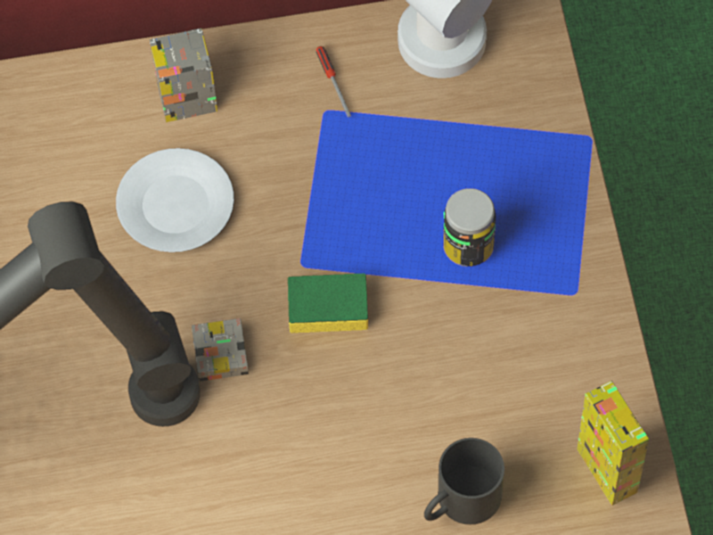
Of the surface at x=686, y=374 and the screwdriver at x=331, y=73, the one in front from the camera's view is the screwdriver at x=331, y=73.
The camera is separated from the box at x=219, y=349 by 3.4 m.
The sponge at x=327, y=302 sits 3.4 m from the camera.
The distance between the lens and the mug at x=468, y=482 is 3.4 m.
